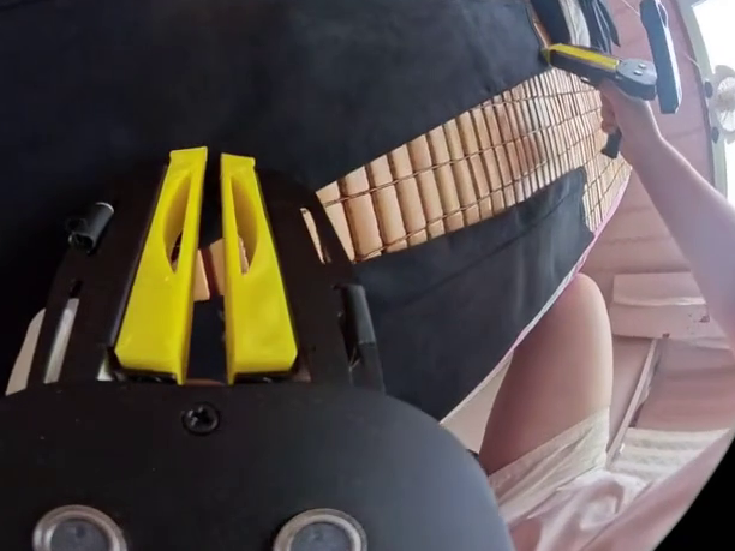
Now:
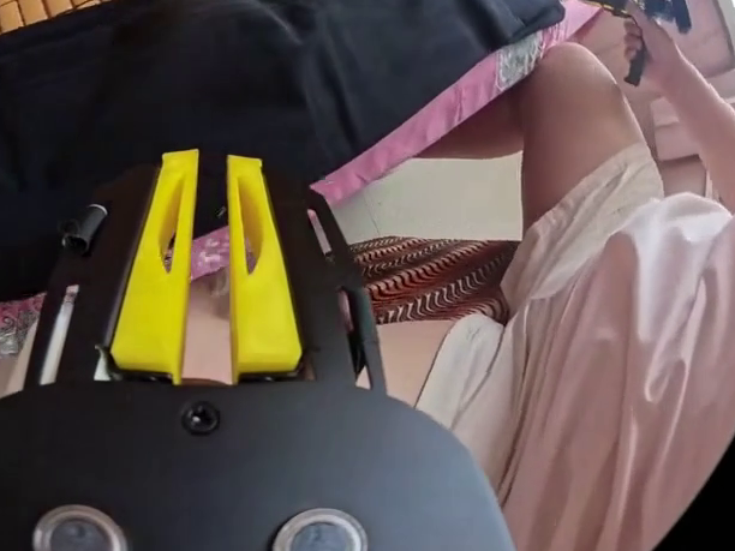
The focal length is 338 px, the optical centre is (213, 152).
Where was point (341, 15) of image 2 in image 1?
[430, 328]
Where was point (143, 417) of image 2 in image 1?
on the gripper
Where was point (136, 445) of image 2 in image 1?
on the gripper
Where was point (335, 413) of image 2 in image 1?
on the gripper
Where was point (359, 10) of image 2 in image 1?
[449, 316]
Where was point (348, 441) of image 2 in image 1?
on the gripper
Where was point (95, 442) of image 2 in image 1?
on the gripper
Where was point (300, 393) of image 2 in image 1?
on the gripper
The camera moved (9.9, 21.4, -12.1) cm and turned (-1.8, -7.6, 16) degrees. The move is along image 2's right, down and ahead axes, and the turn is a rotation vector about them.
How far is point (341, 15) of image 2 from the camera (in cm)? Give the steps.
In image 1: (430, 328)
Lens distortion: too large to triangulate
Depth ≈ 31.1 cm
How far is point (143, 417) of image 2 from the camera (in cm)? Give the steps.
In image 1: it moves with the camera, so can't triangulate
Depth ≈ 4.6 cm
